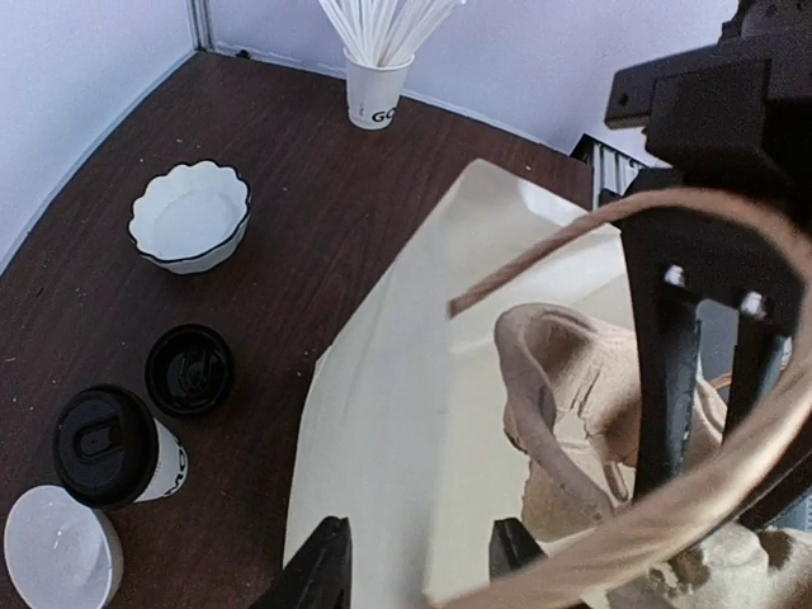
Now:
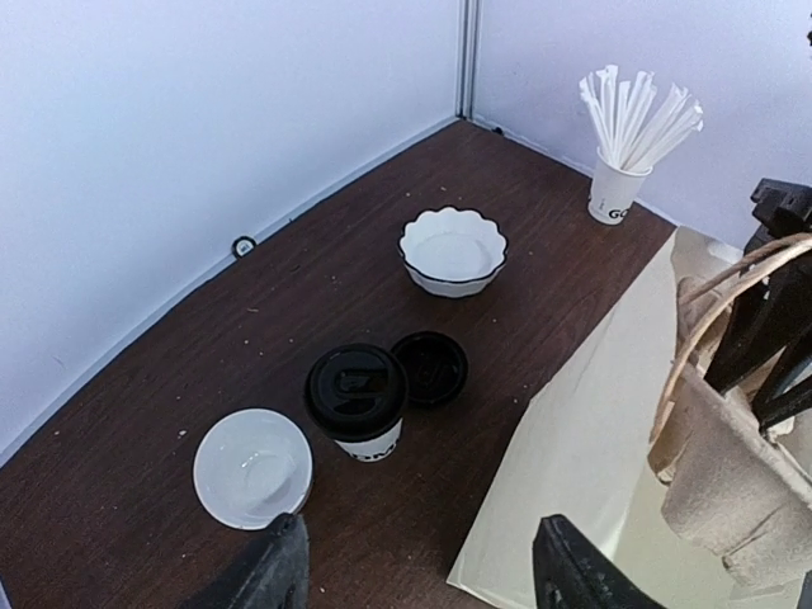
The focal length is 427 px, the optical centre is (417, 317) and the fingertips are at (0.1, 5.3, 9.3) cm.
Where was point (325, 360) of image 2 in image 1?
[60, 425]
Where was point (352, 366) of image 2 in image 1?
[84, 422]
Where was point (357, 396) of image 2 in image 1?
[103, 456]
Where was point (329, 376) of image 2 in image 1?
[67, 444]
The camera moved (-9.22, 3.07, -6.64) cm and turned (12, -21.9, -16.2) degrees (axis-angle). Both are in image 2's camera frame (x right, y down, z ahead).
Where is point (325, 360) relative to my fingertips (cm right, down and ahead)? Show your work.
Same point in image 1: (60, 425)
Lens distortion: too large to triangulate
Depth ~ 35.1 cm
Right of the camera ~ -7.7 cm
Down from the camera ~ 3.7 cm
Offset = (right, down, depth) - fingertips = (-7.7, 3.7, 35.1) - (0.1, 5.3, 9.3) = (-7.8, -1.6, 25.8) cm
Between the fingers? no
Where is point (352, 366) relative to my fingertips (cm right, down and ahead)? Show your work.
Same point in image 1: (84, 422)
Lens distortion: too large to triangulate
Depth ~ 34.6 cm
Right of the camera = (x - centre x) * depth / focal length = (352 - 417) * 34.6 / 427 = -5.3 cm
Down from the camera = (y - centre y) * depth / focal length = (366 - 317) * 34.6 / 427 = 4.0 cm
Offset = (right, down, depth) - fingertips = (-5.3, 4.0, 34.6) - (0.1, 5.3, 9.3) = (-5.4, -1.3, 25.3) cm
Between the fingers? no
